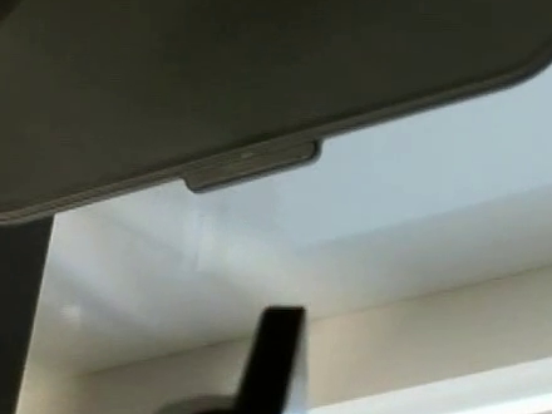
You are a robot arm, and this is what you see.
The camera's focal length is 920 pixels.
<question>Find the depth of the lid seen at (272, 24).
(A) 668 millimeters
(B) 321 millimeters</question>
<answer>B</answer>
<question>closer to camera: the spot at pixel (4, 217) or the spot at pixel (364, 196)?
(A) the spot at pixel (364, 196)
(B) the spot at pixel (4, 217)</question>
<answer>B</answer>
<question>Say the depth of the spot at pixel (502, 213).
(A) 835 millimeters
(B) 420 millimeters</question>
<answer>A</answer>
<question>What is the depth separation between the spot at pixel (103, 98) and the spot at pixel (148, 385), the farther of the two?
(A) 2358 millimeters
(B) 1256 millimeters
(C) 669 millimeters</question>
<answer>C</answer>
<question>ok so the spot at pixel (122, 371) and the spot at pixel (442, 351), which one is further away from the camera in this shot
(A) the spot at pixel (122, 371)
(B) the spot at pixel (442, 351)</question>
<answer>A</answer>
